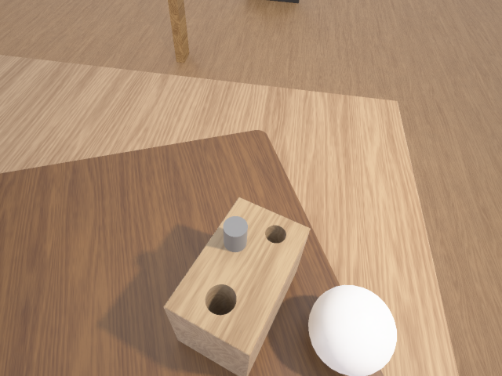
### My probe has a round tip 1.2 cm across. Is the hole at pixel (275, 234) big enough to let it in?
Yes

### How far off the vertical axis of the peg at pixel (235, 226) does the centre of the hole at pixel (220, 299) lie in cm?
4.6

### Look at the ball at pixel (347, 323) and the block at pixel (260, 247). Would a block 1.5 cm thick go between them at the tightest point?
Yes

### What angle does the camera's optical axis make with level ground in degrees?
51

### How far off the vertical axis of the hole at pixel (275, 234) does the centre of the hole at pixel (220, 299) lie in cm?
6.7

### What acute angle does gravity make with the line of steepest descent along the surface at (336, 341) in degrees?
41

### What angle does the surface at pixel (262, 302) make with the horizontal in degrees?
0

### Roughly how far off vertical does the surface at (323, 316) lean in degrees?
38

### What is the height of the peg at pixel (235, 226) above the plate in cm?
2.2

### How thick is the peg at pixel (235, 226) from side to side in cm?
1.8

